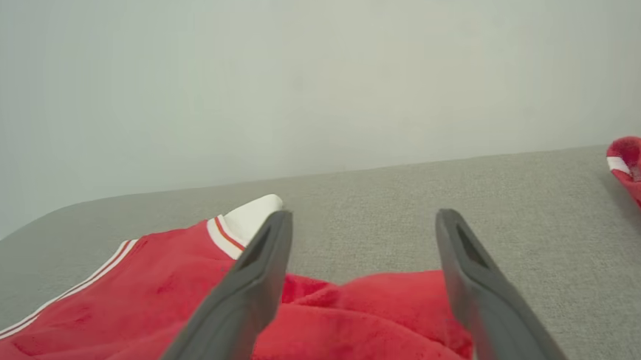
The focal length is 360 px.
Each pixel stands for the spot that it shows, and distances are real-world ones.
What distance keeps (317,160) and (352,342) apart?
502mm

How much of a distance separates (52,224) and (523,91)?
668 millimetres

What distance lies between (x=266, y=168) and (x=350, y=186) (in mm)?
304

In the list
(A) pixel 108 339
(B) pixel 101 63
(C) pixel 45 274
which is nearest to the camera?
(A) pixel 108 339

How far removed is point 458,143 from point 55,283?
51.8cm

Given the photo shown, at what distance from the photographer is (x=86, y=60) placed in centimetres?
67.8

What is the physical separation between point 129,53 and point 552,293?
696mm

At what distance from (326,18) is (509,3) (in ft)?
0.82

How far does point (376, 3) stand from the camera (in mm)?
488

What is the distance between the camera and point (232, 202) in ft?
1.40

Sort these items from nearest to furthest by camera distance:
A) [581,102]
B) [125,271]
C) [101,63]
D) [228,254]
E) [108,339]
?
1. [108,339]
2. [228,254]
3. [125,271]
4. [581,102]
5. [101,63]

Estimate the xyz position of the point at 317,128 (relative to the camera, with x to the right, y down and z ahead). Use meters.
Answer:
(-0.003, -0.085, 0.606)

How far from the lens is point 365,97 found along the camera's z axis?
55.6 cm

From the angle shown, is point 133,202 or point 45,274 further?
point 133,202

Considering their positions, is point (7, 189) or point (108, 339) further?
point (7, 189)

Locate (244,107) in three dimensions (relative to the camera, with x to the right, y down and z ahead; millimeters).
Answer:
(-125, -121, 628)

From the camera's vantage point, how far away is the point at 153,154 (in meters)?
0.73

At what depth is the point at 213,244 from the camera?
1.041 ft

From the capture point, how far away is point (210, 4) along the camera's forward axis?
0.56 meters

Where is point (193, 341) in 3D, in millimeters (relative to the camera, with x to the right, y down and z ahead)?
(-23, 30, 70)

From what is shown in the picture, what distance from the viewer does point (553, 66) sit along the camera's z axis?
45.3cm

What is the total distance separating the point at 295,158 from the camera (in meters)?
0.65

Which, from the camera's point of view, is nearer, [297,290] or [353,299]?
[353,299]
